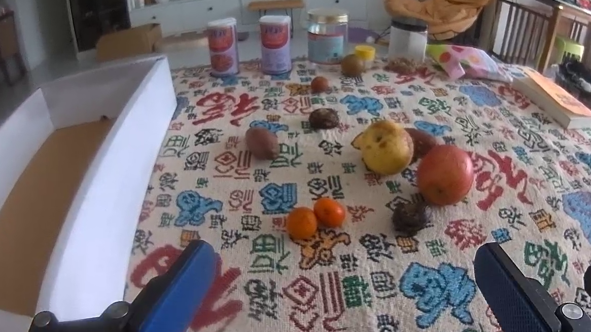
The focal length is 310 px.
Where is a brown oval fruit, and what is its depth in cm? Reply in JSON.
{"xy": [263, 142], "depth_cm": 38.8}
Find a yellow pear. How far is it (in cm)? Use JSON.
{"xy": [387, 147], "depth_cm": 35.9}
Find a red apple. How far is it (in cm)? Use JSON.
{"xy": [444, 174], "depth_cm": 31.9}
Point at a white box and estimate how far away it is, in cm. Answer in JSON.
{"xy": [108, 174], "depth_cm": 24.2}
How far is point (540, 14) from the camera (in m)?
1.703
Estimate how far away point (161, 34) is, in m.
2.435
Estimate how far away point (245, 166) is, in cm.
39.7
